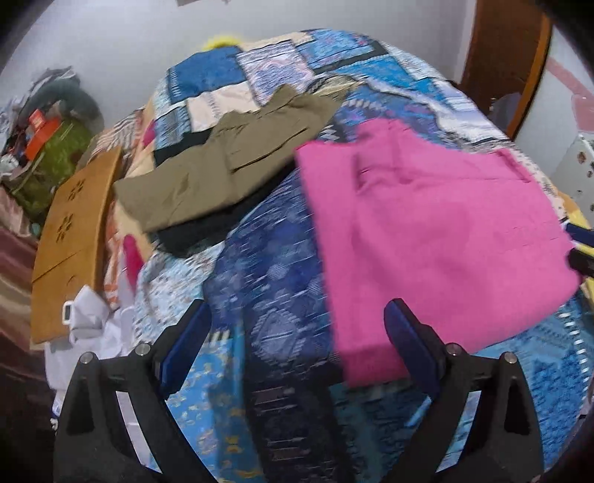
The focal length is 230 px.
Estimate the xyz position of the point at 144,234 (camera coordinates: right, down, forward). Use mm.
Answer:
(-210, -7, 259)

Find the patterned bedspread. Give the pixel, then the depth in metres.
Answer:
(267, 297), 0.148 metres

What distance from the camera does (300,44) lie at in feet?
1.587

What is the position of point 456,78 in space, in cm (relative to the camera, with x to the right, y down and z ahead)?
(160.4, -163.6, 145.2)

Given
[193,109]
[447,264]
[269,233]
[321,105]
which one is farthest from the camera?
[193,109]

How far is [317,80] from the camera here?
369 mm

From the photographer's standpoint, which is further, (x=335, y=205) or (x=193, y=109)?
(x=193, y=109)

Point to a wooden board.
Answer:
[70,237]

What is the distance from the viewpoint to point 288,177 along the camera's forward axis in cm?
26.5

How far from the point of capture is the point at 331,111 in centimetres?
26.9

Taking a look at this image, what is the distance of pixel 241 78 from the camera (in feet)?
1.512

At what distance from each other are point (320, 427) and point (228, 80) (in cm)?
64.7

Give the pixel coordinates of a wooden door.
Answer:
[501, 62]

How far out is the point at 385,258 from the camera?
0.117 meters

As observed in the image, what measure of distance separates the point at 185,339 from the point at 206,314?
0.024 m

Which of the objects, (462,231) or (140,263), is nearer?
(462,231)

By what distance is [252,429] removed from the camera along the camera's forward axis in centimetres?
9.7

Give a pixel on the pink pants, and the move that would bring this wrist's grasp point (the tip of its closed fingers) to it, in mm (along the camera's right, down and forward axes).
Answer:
[427,230], offset (74, -40, -14)

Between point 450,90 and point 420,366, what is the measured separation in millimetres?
610

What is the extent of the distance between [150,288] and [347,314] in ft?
0.758

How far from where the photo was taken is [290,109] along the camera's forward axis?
1.077 ft
